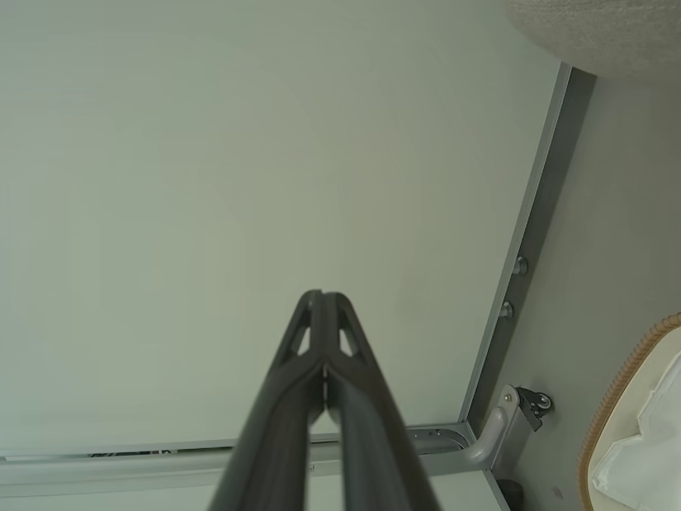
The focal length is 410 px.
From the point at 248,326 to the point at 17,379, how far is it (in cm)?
46.7

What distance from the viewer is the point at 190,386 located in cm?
78.9

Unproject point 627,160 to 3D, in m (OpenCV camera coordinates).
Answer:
(0.402, -0.133, 0.590)

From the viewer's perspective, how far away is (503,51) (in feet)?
1.944

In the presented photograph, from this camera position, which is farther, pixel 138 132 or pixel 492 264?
pixel 492 264

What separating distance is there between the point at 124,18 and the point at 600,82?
685mm

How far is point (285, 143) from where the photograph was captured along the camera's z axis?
60.6 centimetres

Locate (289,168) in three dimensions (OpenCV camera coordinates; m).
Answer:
(-0.079, -0.134, 0.624)

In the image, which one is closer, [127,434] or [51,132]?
[51,132]

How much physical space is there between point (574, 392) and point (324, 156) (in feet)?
1.864

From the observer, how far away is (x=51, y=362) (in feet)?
2.345

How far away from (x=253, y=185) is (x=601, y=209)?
21.00 inches

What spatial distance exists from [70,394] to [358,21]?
33.20 inches

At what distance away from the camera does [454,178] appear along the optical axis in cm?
67.1

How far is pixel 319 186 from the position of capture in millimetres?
645

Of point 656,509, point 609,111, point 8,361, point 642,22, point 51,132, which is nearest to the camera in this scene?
point 642,22

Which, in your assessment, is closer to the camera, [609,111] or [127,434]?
[609,111]

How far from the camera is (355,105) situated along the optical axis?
0.597m

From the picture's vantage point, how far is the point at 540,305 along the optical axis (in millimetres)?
780

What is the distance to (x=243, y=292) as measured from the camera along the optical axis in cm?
71.0

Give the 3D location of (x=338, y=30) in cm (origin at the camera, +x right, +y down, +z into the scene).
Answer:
(-0.2, -30.2, 55.1)

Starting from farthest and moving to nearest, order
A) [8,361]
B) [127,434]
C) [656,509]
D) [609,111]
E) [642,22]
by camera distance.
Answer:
1. [127,434]
2. [8,361]
3. [609,111]
4. [656,509]
5. [642,22]

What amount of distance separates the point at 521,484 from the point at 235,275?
72.1cm
